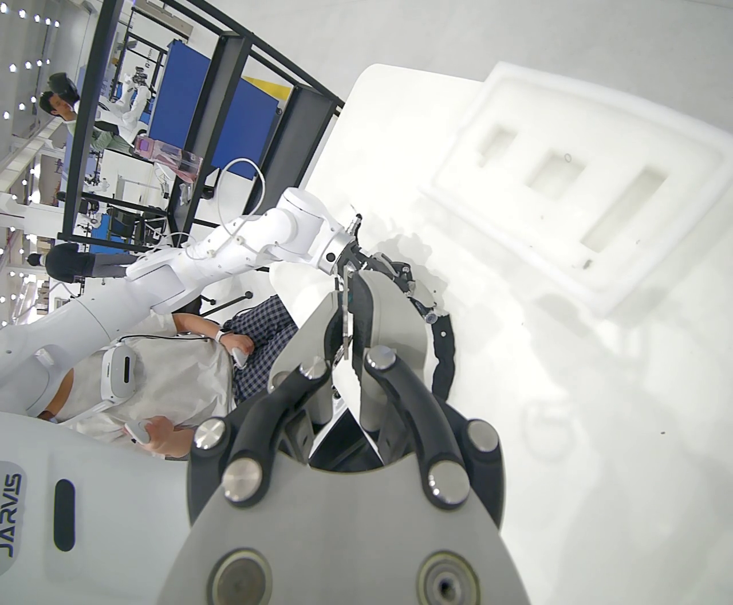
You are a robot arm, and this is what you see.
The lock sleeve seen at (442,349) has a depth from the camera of 40.9 centimeters.
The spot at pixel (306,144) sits 108.9 centimeters from the camera.
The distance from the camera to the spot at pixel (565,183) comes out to 30.9 centimeters.
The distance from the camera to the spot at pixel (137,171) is 390.0 centimeters.
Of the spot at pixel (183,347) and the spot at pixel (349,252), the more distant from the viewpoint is the spot at pixel (183,347).
